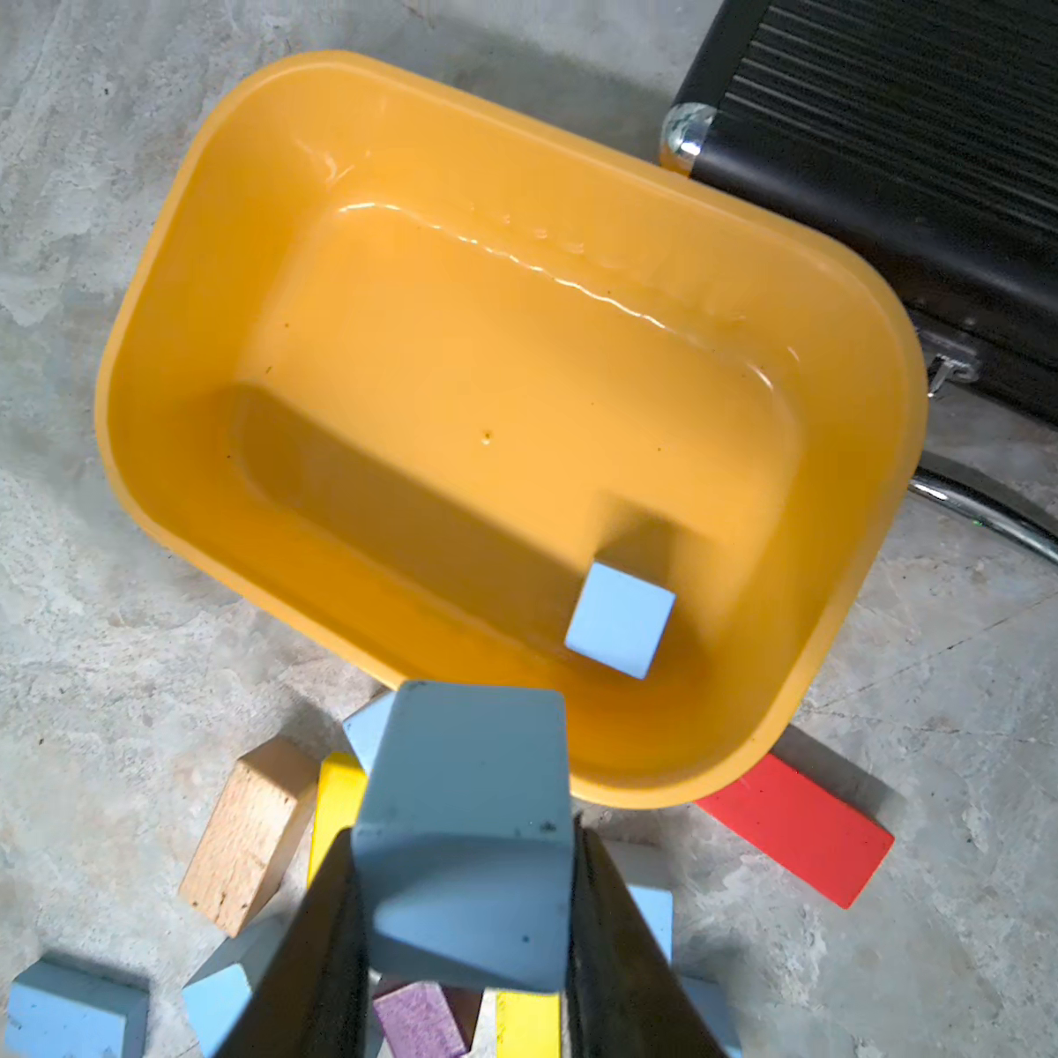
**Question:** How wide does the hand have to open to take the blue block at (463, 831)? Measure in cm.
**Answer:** 2.8 cm

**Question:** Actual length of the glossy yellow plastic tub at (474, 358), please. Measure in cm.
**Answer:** 24.3 cm

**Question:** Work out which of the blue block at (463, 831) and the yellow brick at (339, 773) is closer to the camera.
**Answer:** the blue block

